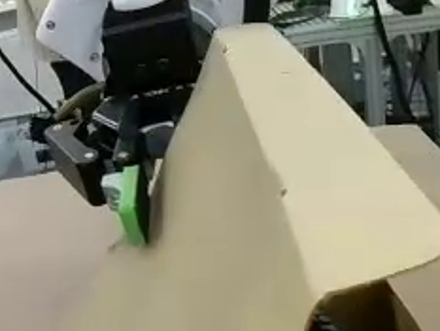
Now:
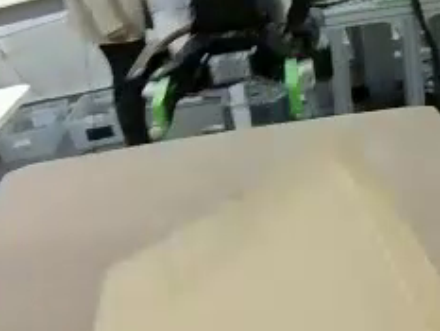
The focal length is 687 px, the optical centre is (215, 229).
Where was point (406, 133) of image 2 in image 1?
[393, 152]
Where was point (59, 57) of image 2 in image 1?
[10, 76]
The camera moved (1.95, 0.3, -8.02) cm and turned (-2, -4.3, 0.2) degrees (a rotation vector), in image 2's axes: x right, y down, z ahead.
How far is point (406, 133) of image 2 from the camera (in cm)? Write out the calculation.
Match in image 1: (393, 152)
Lens distortion: too large to triangulate
Depth by eye ≈ 81.7 cm
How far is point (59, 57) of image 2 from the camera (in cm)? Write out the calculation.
Match in image 1: (10, 76)
Lens distortion: too large to triangulate
Depth by eye ≈ 370.5 cm
